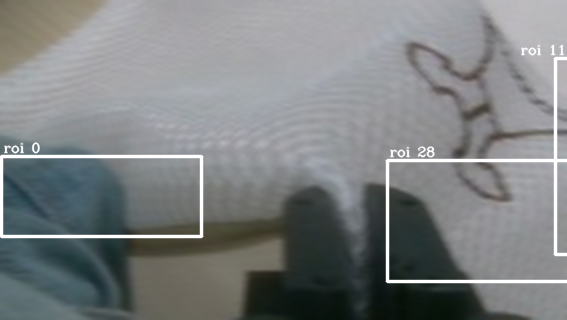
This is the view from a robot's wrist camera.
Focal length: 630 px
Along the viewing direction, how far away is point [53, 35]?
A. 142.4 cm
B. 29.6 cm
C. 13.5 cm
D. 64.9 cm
B. 29.6 cm
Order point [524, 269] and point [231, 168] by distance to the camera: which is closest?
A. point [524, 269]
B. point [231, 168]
B. point [231, 168]
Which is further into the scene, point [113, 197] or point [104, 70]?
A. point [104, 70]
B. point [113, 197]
A. point [104, 70]
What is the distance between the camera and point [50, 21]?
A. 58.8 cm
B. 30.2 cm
B. 30.2 cm
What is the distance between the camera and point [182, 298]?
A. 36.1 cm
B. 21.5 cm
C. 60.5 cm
B. 21.5 cm
